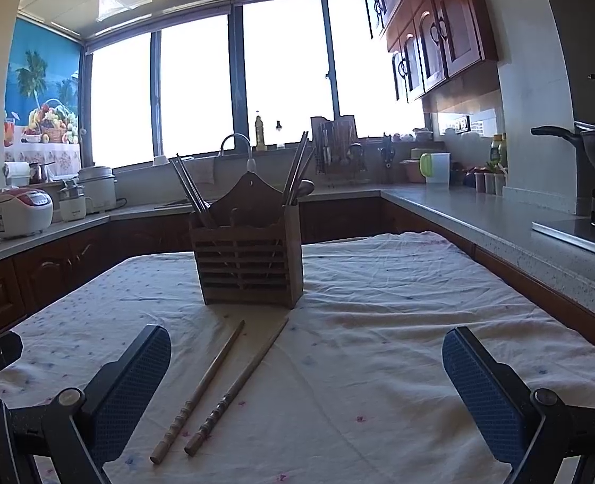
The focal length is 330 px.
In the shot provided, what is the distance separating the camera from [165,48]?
2062 millimetres

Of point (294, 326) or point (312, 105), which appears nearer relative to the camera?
point (294, 326)

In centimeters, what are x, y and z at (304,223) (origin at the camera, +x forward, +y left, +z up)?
(153.0, -3.3, 8.8)

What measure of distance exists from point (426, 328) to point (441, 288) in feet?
0.427

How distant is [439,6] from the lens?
0.976 metres

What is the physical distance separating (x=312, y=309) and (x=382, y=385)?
0.181 meters

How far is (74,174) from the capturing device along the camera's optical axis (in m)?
2.077

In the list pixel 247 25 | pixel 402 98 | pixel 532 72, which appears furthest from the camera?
pixel 247 25

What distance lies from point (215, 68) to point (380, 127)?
1.255 metres

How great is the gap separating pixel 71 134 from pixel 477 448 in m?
2.809

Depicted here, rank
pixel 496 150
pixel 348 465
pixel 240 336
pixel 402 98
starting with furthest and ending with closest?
pixel 402 98 → pixel 496 150 → pixel 240 336 → pixel 348 465

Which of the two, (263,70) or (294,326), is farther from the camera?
(263,70)

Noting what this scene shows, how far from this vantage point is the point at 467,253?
61.8 centimetres

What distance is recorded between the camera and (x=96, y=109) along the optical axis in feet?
7.081

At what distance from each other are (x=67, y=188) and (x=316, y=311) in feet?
5.703

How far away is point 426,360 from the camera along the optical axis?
28.1cm

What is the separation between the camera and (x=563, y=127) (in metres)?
0.526

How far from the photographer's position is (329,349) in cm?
32.7

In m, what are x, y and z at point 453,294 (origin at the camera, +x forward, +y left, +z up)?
(0.412, -0.214, -0.073)

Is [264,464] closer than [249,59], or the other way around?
[264,464]

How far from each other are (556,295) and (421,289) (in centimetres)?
19.7

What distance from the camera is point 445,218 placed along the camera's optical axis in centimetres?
70.1

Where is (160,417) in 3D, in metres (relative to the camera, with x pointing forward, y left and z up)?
(0.228, 0.115, -0.147)
